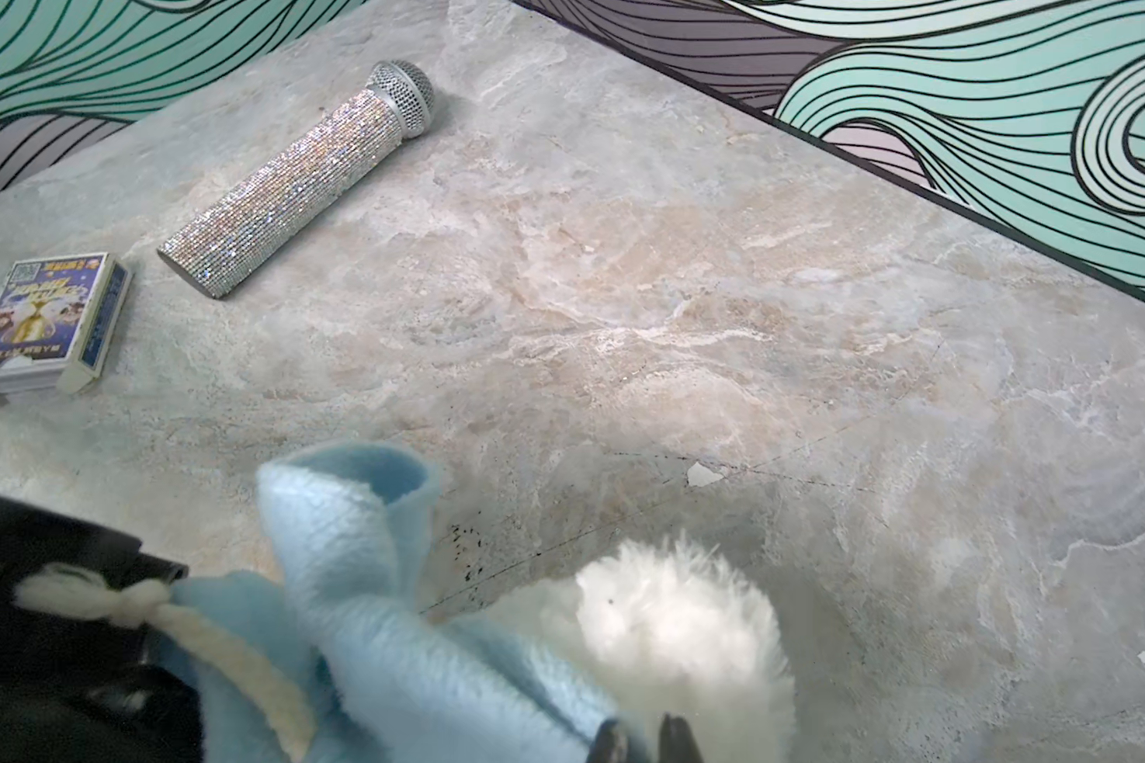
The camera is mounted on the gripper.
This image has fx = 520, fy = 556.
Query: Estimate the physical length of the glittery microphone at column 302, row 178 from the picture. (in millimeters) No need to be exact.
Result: 226
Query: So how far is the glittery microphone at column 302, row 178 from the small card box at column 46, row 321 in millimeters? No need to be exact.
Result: 172
